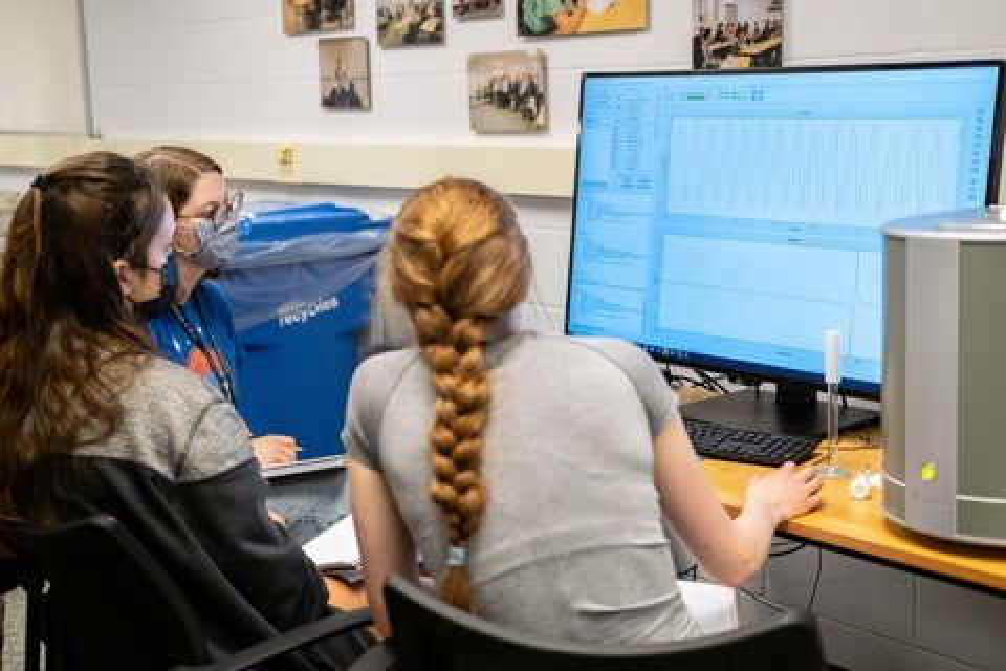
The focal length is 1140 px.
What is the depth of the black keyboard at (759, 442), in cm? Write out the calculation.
Edge pixels: (686, 431), (813, 453)
Real size ≈ 19.7 cm
Size in the image = sqrt((813 - 686)^2 + (453 - 431)^2) = 129 px
Distance from the camera = focal length * real size / size in the image = 1140 * 19.7 / 129 = 174.1 cm
